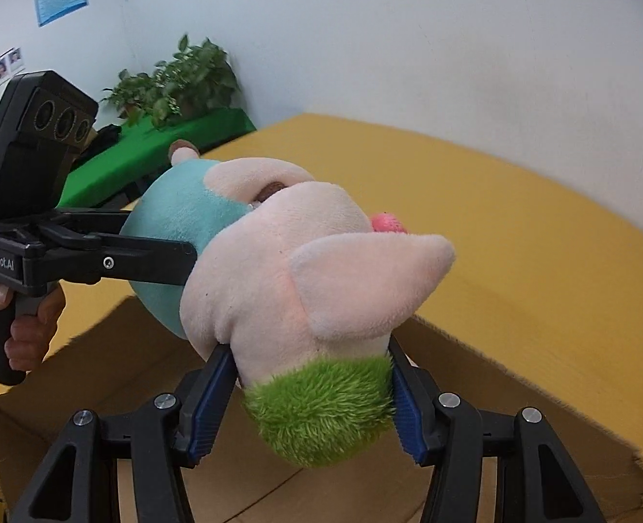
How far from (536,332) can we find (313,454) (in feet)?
0.79

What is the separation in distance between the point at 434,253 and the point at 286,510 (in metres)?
0.18

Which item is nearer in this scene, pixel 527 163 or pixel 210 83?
pixel 527 163

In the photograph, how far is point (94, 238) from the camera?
102mm

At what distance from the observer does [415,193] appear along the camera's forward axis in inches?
15.69

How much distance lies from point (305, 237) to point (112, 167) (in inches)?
40.55

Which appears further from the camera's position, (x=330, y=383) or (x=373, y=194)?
(x=373, y=194)

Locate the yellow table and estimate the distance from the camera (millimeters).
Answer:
(523, 237), 307 millimeters

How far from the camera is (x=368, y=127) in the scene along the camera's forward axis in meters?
0.62

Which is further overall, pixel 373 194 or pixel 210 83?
pixel 210 83

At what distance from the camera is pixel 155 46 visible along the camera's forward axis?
119.9cm

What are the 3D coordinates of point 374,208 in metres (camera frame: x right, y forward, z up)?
(0.069, 0.383, 0.069)

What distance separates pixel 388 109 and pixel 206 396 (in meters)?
0.71

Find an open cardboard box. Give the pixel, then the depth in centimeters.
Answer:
(120,363), 21.9 centimeters

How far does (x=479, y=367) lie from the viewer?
149mm

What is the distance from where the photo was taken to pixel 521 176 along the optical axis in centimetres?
41.0

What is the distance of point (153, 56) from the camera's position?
128.2 centimetres

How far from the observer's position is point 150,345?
23.6 cm

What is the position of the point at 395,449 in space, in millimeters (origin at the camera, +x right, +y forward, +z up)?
(51, 166, -125)
